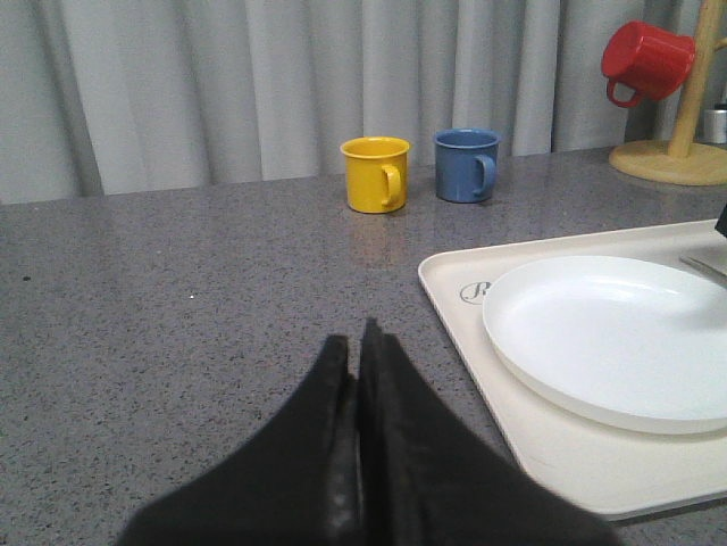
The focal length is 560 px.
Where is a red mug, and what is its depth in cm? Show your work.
Location: (644, 60)
Edges: (602, 55), (684, 81)
Size in the image = sqrt((684 - 602)^2 + (81 - 55)^2) = 86 px
Real size ≈ 9.7 cm
Distance from the camera = focal length * real size / size in the image = 560 * 9.7 / 86 = 63.2 cm
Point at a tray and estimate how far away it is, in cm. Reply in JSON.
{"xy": [544, 456], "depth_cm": 30.1}
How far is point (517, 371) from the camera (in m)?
0.346
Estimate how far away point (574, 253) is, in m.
0.505
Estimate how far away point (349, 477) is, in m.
0.075
